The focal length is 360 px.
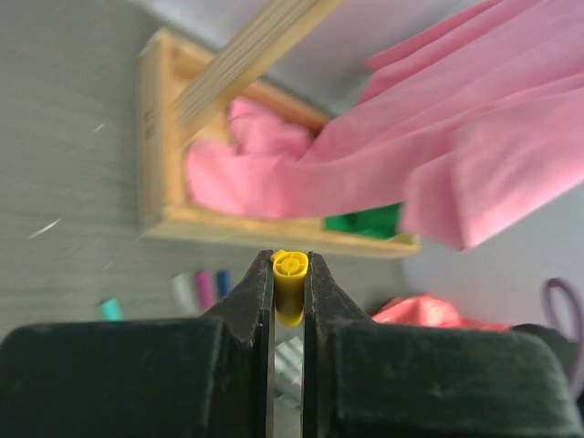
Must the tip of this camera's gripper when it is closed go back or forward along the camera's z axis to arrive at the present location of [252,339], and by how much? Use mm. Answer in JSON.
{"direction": "back", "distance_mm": 86}

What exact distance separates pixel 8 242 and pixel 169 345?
0.331m

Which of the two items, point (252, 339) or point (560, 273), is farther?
point (560, 273)

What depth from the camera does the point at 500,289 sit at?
27.21 inches

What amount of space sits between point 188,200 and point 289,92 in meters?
0.365

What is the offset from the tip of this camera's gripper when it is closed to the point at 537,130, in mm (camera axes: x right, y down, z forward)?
(172, -79, 95)

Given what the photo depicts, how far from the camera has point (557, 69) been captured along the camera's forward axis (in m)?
0.314

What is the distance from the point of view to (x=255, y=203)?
47.8cm

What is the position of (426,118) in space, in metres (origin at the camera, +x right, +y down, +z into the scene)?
(0.156, -0.119, 0.413)

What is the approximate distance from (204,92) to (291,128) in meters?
0.250

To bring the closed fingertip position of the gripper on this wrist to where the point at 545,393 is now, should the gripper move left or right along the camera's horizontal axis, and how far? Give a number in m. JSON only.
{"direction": "right", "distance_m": 0.024}

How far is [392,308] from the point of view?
0.598 meters

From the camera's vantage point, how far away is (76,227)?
1.062 ft

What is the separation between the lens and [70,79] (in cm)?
36.6

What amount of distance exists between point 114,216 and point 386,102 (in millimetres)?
400

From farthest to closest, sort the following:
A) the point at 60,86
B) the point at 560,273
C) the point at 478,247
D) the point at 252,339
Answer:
the point at 478,247
the point at 560,273
the point at 60,86
the point at 252,339

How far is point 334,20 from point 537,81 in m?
0.360

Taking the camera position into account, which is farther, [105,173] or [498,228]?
[105,173]

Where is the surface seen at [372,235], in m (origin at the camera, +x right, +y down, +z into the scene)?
(0.139, 0.027, 0.620)

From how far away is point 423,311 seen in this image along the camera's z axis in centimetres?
59.0

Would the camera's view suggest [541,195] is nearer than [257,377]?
No

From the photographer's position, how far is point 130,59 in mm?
430

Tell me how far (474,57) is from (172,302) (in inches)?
17.97

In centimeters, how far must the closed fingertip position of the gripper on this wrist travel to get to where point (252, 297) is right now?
5.5

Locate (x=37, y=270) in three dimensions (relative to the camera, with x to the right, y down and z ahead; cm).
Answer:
(-21.0, 4.1, 29.2)

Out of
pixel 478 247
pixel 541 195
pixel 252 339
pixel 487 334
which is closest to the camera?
pixel 487 334

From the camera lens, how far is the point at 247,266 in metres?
0.458
